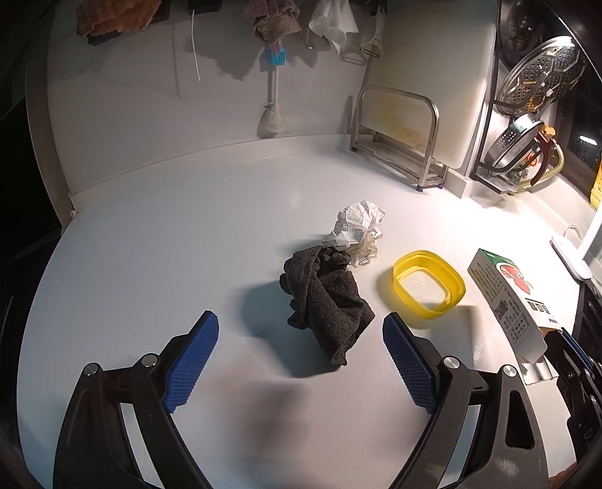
Can you tell how far the dark grey cloth is from the camera? (in centimetres)
14.6 cm

Where in the image can you see a yellow plastic lid?
<429, 284>

Answer this for the image: the point at <443, 253> closer to the camera than the point at <199, 118>? Write 1 for yes and 0 for no.
1

Kindly provide the distance between the point at <462, 268> and the point at <269, 435>. (in centimetres)
26.1 cm

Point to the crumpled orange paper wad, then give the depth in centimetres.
no crumpled orange paper wad in view

Where in the image do you see a steel rack, and how far from the camera (in centimetres)?
<399, 139>, 37.5 cm

